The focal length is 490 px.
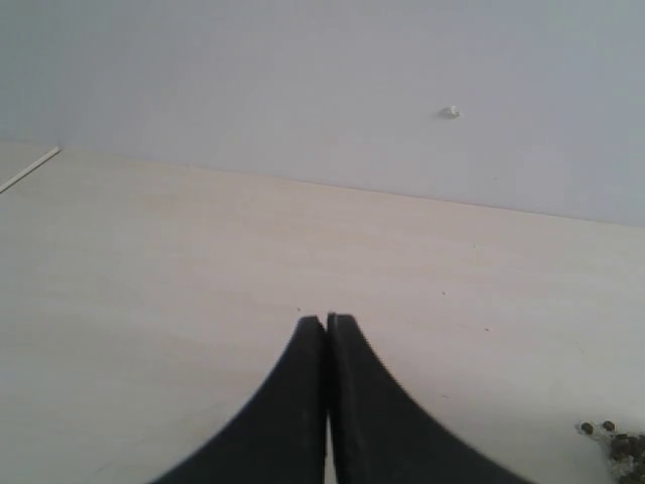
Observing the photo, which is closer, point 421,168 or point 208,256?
point 208,256

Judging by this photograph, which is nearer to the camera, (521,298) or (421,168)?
(521,298)

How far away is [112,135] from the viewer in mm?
675

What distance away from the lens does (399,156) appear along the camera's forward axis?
686 mm

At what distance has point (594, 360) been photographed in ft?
1.476

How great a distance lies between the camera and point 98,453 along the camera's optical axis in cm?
30.8

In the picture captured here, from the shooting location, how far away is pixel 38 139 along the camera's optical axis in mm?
679

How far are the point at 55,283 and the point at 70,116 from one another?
1.009 feet

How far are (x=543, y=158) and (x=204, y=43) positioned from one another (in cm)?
47.2

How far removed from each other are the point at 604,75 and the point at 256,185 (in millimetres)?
462

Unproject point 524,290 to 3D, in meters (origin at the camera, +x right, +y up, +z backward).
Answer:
(0.219, -0.076, -0.536)

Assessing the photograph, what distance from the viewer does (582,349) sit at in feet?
1.511

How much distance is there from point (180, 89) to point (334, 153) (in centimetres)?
21.6

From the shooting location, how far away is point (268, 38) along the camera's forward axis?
1.975 feet

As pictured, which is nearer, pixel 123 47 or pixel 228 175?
pixel 123 47

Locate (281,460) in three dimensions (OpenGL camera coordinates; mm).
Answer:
(-5, -30, -63)

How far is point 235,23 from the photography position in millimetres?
593

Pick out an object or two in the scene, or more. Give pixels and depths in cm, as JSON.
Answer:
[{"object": "beans", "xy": [615, 440], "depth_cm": 36.8}, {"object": "table", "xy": [151, 252], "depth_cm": 50.3}]
